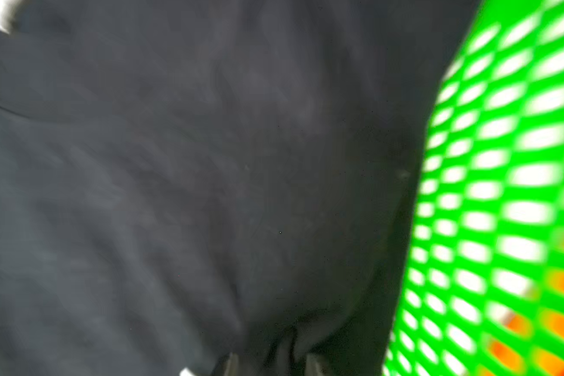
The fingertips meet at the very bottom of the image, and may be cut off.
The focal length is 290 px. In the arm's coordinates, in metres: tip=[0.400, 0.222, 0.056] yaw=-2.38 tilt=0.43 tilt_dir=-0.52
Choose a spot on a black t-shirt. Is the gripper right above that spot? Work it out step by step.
Black t-shirt: pixel (119, 173)
Spot straight below the gripper: (272, 353)
Offset right in the picture ≈ -0.057 m
Offset up in the picture ≈ 0.061 m
Picture right, in the arm's axes = (cos(yaw), sin(yaw)) = (cos(-2.38), sin(-2.38)) = (-0.724, -0.690)
Picture up, in the arm's axes = (-sin(yaw), cos(yaw)) = (0.690, -0.724)
Move = offset right · picture right + offset up · picture up = -0.057 · (-0.724, -0.690) + 0.061 · (0.690, -0.724) = (0.083, -0.005) m
Target = tip + move = (0.400, 0.222) + (0.083, -0.005) = (0.483, 0.217) m
Distance to move = √(0.083² + (-0.005)²) = 0.083 m
Lined up (within 0.02 m)? 0.083 ≥ 0.02, so no
